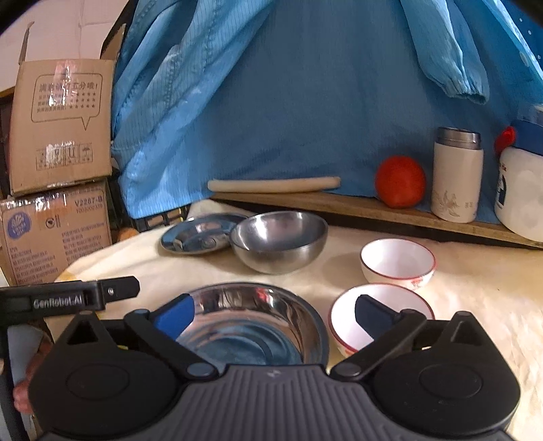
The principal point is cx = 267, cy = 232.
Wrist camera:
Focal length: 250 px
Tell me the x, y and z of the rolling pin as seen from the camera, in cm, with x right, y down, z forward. (-0.5, -8.1, 40.2)
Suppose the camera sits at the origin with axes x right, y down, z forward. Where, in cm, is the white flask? (20.6, -6.7, 22.5)
